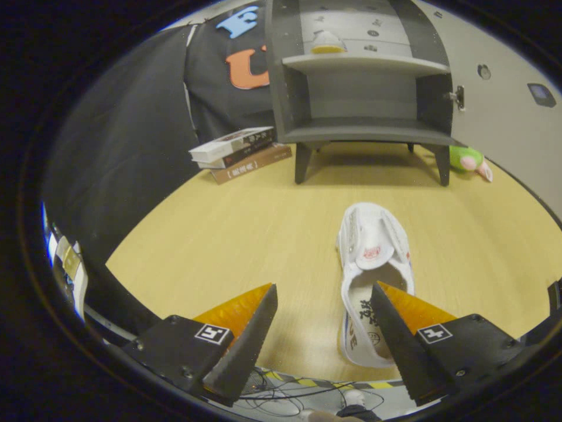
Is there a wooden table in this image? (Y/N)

Y.

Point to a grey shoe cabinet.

(x=359, y=87)

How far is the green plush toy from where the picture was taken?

30.3 cm.

